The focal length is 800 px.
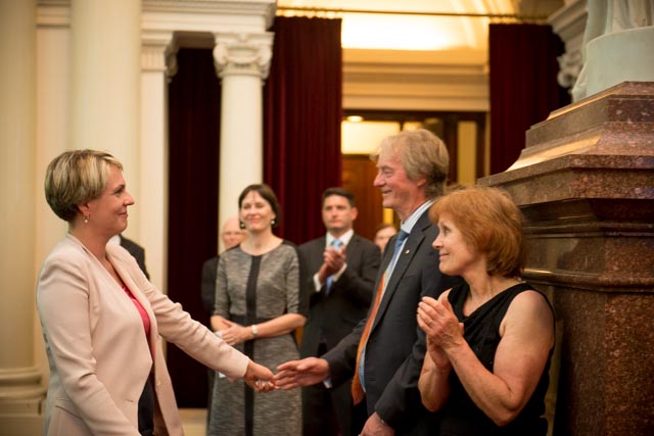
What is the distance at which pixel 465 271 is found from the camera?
2.19 meters

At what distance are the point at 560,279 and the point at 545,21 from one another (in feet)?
22.7

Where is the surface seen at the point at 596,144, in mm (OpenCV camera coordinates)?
(685, -187, 2023)

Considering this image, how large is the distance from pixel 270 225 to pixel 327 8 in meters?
4.52

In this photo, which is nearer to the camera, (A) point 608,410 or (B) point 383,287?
(A) point 608,410

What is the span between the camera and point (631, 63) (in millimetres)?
2365

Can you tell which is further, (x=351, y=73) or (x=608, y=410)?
(x=351, y=73)

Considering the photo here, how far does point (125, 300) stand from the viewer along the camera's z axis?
2566mm

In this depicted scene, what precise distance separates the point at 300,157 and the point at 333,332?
303 centimetres

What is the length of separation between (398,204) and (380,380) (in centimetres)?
60

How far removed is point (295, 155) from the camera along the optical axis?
7883mm

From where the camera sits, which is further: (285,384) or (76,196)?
(285,384)

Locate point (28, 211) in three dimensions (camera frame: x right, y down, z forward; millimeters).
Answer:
(-2425, -50, 6453)

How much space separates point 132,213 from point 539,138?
4.42 metres

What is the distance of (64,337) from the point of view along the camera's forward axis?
2357 mm

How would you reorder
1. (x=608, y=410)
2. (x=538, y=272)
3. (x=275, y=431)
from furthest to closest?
(x=275, y=431) → (x=538, y=272) → (x=608, y=410)

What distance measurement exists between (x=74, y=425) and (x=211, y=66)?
19.8 feet

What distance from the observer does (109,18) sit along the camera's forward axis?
20.7 ft

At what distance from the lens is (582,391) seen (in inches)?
81.0

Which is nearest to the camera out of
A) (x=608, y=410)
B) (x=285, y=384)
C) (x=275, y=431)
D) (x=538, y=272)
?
(x=608, y=410)

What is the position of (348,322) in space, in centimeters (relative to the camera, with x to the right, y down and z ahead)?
(14, 68, 519)

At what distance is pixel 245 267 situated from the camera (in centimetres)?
445

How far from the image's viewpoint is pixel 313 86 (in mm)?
7914
